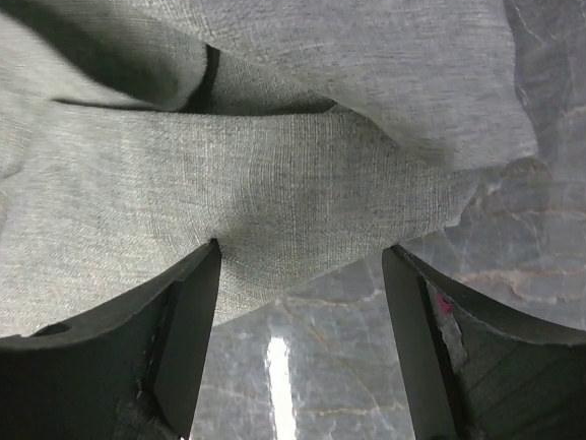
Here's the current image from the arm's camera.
Laterally, the cloth at 351,115 lies away from the gripper tips by 0.7 in right.
The along-axis distance from the fingertips to the cloth at 351,115 works out to 1.1 in.
